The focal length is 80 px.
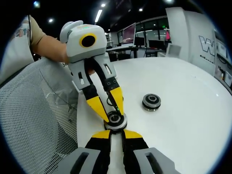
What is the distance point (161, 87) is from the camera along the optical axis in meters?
0.220

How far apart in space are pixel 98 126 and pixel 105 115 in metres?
0.039

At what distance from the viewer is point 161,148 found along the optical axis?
8.1 cm

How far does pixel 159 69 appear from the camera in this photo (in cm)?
36.2

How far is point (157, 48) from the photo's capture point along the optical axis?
179.0 cm

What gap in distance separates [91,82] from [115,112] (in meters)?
0.069

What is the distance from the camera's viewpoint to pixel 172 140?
0.283 feet

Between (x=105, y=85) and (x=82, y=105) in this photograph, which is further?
(x=82, y=105)

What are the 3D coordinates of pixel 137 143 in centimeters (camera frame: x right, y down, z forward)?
(2.2, 5.5, 6.5)

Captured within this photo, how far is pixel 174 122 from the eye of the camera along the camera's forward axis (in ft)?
0.373

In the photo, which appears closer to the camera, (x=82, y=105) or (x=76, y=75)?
(x=76, y=75)

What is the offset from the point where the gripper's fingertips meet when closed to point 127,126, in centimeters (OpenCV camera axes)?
(1.5, 0.2, 0.4)

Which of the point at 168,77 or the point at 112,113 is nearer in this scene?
the point at 112,113

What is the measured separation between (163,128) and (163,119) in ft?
0.073

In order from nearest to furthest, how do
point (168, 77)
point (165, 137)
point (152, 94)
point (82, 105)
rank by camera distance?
point (165, 137) < point (152, 94) < point (82, 105) < point (168, 77)

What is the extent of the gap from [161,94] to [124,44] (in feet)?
2.533

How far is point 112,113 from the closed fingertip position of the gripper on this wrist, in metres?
0.028

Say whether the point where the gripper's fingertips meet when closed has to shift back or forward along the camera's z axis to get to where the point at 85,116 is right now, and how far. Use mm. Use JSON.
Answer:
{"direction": "forward", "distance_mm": 31}

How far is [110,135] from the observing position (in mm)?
87

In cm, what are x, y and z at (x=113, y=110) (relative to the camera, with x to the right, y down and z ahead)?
(-0.7, 4.0, 16.7)

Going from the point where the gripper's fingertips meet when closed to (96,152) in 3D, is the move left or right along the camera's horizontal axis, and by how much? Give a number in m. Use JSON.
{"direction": "left", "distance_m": 0.023}

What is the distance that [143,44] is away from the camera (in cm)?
222.6

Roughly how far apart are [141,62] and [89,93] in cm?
48.7

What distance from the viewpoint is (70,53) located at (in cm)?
9.9

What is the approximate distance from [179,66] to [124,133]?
628mm

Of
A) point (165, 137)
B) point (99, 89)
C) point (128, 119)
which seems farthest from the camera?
point (99, 89)

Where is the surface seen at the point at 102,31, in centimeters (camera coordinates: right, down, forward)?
(-2.4, -10.2, 9.8)
